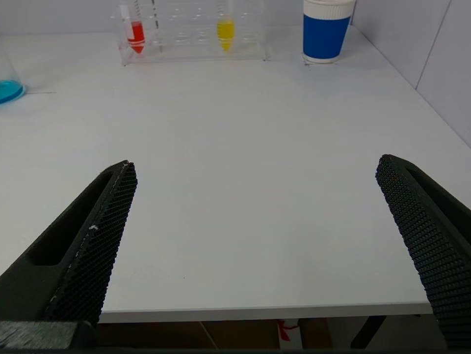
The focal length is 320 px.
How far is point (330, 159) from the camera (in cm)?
32.9
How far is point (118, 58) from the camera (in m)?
0.537
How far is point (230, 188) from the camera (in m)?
0.300
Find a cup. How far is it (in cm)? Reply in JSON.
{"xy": [328, 40], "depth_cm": 47.0}
